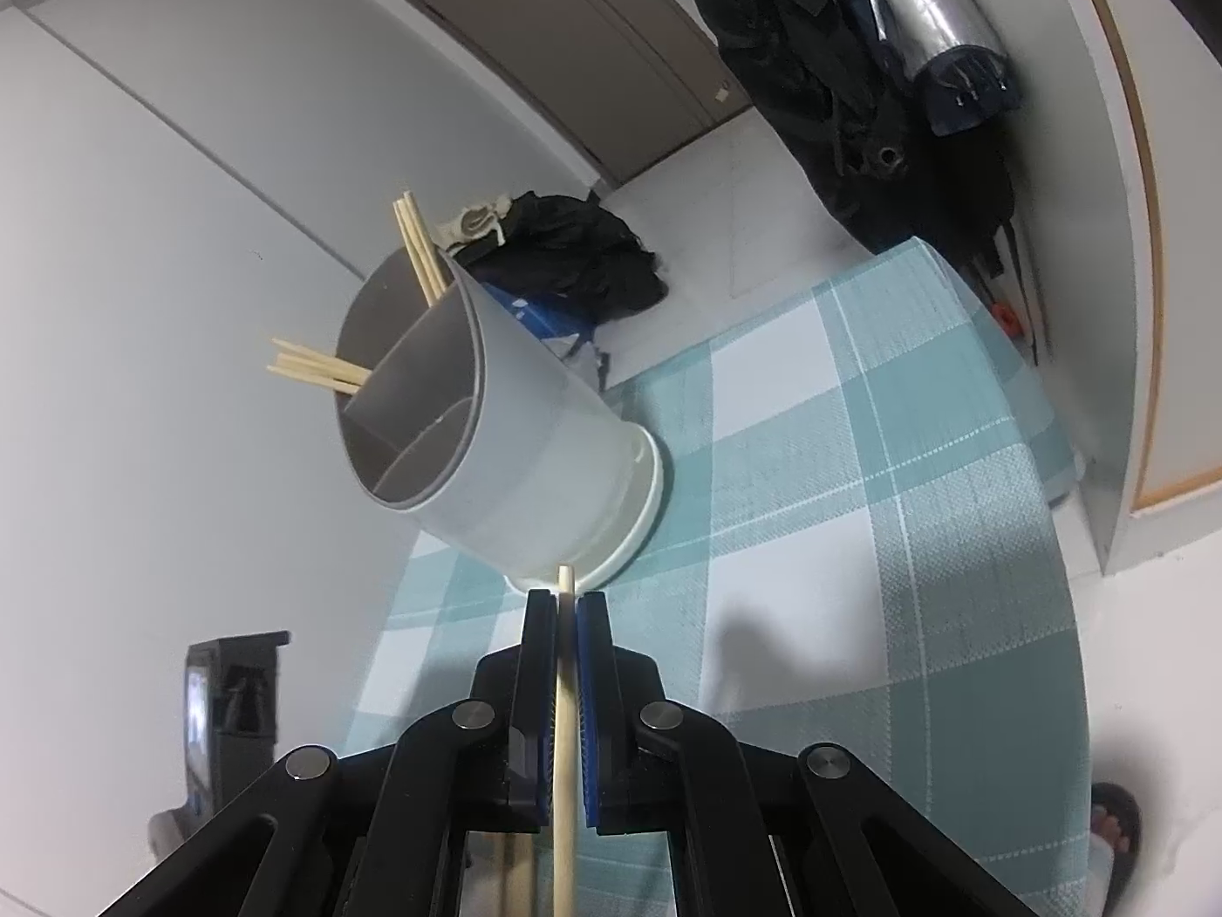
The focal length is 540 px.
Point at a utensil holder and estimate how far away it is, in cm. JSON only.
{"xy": [520, 440], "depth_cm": 22.1}
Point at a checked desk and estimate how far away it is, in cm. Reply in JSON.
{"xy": [947, 562], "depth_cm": 14.4}
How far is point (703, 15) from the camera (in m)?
0.277
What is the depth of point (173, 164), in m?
0.944
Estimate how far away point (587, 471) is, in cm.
24.2
